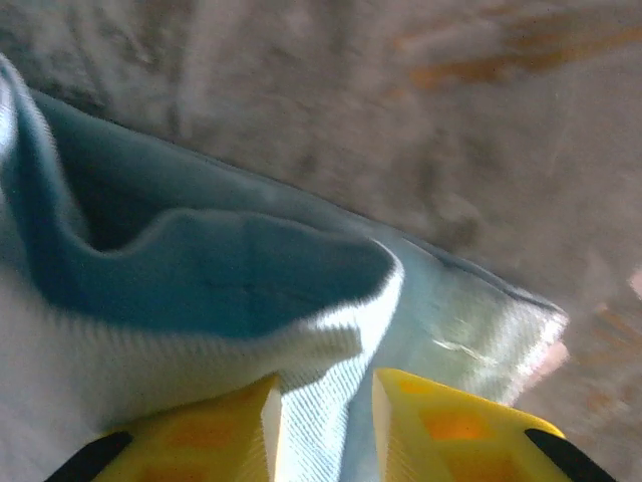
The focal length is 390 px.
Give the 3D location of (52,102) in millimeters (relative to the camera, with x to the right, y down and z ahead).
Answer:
(-82, -42, 118)

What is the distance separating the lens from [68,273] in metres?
0.093

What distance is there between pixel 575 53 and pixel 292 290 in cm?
8.0

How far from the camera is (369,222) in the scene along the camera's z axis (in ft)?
0.326

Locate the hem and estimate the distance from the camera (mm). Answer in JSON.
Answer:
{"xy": [369, 313], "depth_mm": 95}

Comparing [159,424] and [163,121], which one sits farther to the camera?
[163,121]

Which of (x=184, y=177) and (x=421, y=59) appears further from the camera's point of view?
(x=184, y=177)

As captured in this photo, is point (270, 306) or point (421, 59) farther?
point (270, 306)

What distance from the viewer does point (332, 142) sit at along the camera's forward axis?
0.314ft

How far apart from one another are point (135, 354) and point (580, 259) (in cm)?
9.3

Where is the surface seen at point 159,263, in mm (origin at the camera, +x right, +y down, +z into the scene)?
(-41, 6, 99)

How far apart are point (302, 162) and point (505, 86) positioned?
0.159 ft

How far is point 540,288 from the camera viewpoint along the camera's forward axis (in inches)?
3.56

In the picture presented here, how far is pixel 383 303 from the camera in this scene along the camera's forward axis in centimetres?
9.6

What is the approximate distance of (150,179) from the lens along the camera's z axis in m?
0.113

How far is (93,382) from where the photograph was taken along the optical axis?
71 millimetres

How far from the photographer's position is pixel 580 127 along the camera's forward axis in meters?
0.077
